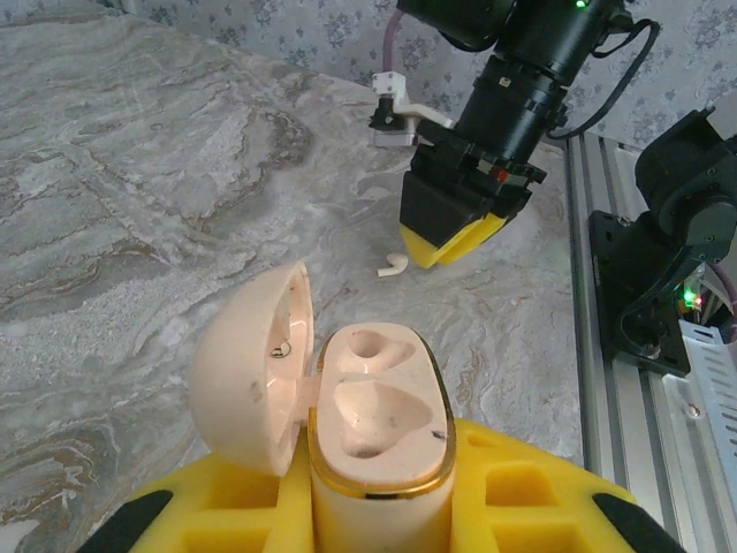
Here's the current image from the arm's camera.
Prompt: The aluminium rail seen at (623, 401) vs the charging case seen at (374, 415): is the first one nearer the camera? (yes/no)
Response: No.

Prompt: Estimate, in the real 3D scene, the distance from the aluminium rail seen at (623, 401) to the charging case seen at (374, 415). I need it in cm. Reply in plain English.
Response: As the crow flies, the aluminium rail seen at (623, 401) to the charging case seen at (374, 415) is 33.1 centimetres.

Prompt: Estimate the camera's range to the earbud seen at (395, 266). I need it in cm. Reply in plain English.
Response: The distance from the camera to the earbud seen at (395, 266) is 38.0 centimetres.

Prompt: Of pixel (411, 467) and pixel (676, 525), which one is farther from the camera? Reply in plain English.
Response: Of the pair pixel (676, 525) and pixel (411, 467), the one farther out is pixel (676, 525).

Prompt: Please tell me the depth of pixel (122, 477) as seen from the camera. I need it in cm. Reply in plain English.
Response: The range from the camera to pixel (122, 477) is 23.8 centimetres.

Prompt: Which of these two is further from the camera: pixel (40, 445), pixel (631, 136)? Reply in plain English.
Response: Seen from the camera, of pixel (40, 445) and pixel (631, 136) the further one is pixel (631, 136).

